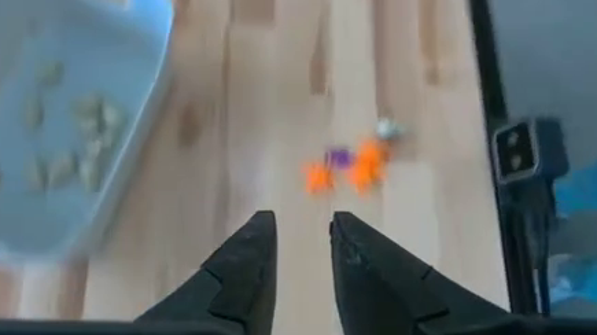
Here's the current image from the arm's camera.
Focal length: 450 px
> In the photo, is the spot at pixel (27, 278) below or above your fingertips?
Below.
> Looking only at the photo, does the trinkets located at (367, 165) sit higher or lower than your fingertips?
Higher.
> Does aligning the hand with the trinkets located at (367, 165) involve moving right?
Yes
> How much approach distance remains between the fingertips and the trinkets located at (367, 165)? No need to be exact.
About 24cm.
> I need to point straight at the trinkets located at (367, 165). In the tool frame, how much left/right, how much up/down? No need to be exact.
7cm to the right, then 7cm down.
